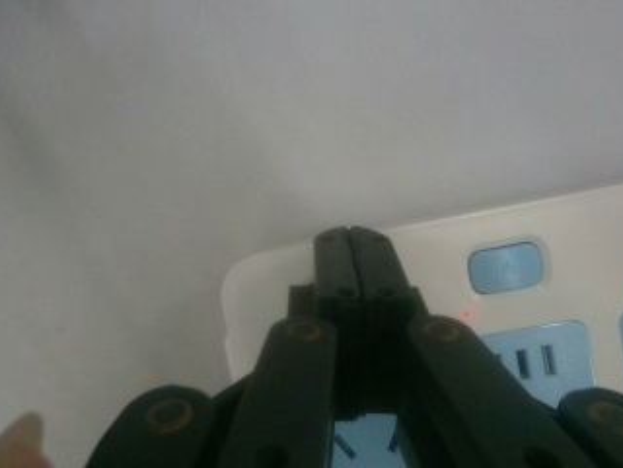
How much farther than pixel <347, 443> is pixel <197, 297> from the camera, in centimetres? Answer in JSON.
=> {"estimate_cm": 3.3}
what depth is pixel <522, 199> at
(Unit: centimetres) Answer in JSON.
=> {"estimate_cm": 13.4}
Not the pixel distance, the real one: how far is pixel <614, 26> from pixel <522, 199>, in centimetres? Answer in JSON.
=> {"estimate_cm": 5.9}
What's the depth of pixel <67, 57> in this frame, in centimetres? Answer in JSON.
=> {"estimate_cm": 13.9}
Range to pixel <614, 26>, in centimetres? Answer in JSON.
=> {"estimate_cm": 12.9}
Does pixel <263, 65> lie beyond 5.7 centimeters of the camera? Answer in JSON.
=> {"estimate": true}
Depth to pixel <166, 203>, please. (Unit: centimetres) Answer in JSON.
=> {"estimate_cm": 14.0}
